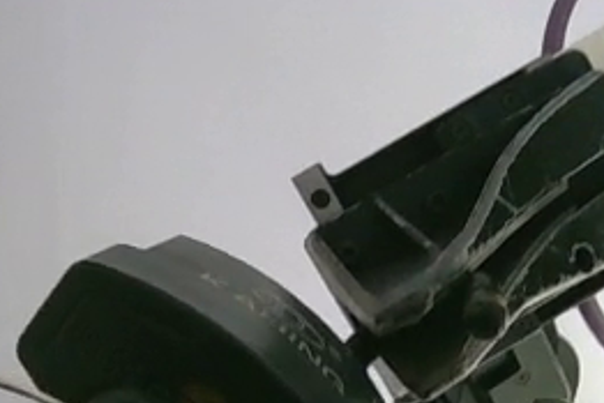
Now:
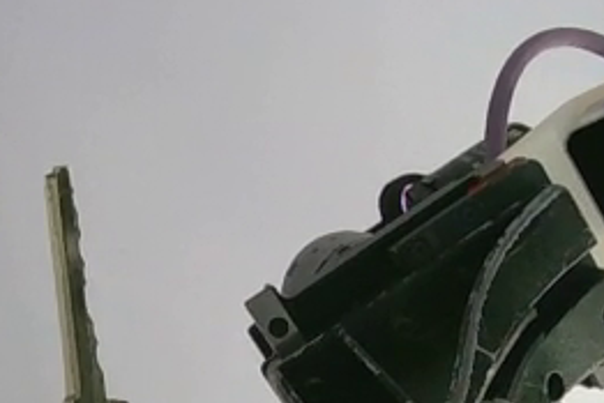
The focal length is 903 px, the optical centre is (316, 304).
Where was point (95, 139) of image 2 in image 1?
[172, 114]
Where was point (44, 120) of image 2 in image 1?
[125, 93]
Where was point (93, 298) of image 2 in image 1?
hidden
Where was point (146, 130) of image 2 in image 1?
[221, 108]
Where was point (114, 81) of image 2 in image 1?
[193, 60]
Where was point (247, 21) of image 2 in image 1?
[326, 10]
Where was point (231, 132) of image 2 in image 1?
[303, 116]
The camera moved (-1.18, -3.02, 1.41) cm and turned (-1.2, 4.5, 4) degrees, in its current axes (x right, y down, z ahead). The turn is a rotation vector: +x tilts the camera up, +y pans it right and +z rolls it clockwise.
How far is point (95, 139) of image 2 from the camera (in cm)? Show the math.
Same point in image 1: (172, 114)
Lens distortion: small
With the camera's turn undone = (172, 114) rotated by (1.2, -4.5, -4) degrees = (83, 104)
Parallax in y = 104 - 139 = -35 px
Pixels from centre = 104 - 304 = -200 px
Depth = (focal length * move down - pixels from centre * move ahead) / parallax = (903 * (-3.02) - (-200) * 1.41) / (-35) = (-2727.06 - (-282)) / (-35) = -2445.06 / (-35) = 69.9 cm
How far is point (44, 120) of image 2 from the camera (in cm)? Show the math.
Same point in image 1: (125, 93)
Lens distortion: small
With the camera's turn undone = (125, 93) rotated by (1.2, -4.5, -4) degrees = (33, 85)
Parallax in y = 85 - 120 = -35 px
Pixels from centre = 85 - 304 = -219 px
Depth = (focal length * move down - pixels from centre * move ahead) / parallax = (903 * (-3.02) - (-219) * 1.41) / (-35) = (-2727.06 - (-308.79)) / (-35) = -2418.27 / (-35) = 69.1 cm
